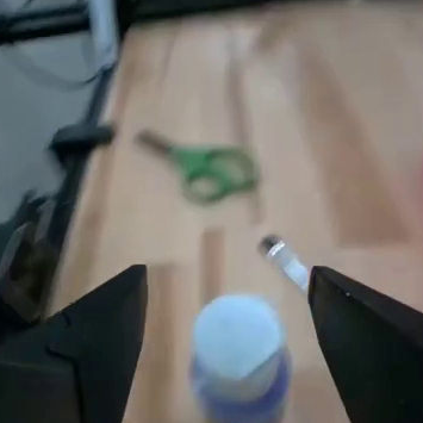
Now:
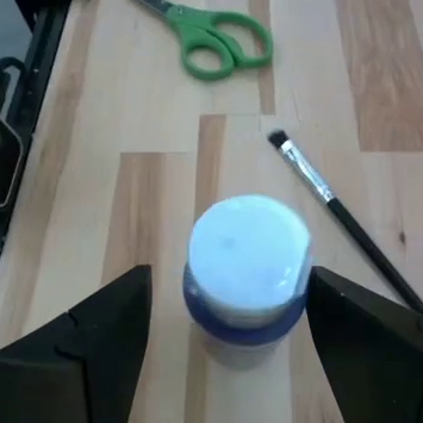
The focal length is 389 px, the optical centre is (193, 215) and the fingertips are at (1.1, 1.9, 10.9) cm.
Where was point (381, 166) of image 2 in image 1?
[357, 259]
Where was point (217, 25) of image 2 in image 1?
[211, 159]
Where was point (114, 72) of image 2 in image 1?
[130, 201]
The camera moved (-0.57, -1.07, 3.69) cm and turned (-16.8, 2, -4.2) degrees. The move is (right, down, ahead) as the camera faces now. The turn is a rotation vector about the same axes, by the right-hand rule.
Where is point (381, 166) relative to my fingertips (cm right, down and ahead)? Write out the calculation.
Same point in image 1: (357, 259)
Lens distortion: small
With the camera's turn undone = (357, 259) rotated by (16.8, -2, 4.2) degrees = (343, 156)
Parallax in x = 343 - 381 = -38 px
Pixels from centre = 343 - 193 = 150 px
Depth = (focal length × move right - pixels from centre × move ahead) / parallax = (389 × (-0.57) - 150 × 3.69) / (-38) = (-221.73 - 553.5) / (-38) = -775.23 / (-38) = 20.4 cm
Right of the camera = (x - centre x) × depth / focal length = (381 - 193) × 20.4 / 389 = 9.9 cm
Down from the camera = (y - centre y) × depth / focal length = (166 - 215) × 20.4 / 389 = -2.6 cm
From the fingertips = (right, down, depth) - fingertips = (9.9, -2.6, 20.4) - (1.1, 1.9, 10.9) = (8.8, -4.5, 9.5) cm
If I closed now, would that point be between the fingertips? no
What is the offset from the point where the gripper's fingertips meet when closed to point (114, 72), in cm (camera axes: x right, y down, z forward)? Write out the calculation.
Same point in image 1: (130, 201)
Lens distortion: small
With the camera's turn undone = (130, 201) rotated by (16.8, -2, 4.2) degrees = (117, 76)
Parallax in y = 76 - 72 = 4 px, too small to triangulate
Estimated depth ≈ 24.5 cm
Right of the camera = (x - centre x) × depth / focal length = (114 - 193) × 24.5 / 389 = -5.0 cm
Down from the camera = (y - centre y) × depth / focal length = (72 - 215) × 24.5 / 389 = -9.0 cm
From the fingertips = (right, down, depth) - fingertips = (-5.0, -9.0, 24.5) - (1.1, 1.9, 10.9) = (-6.1, -10.9, 13.6) cm
If I closed now, would that point be between the fingertips? no
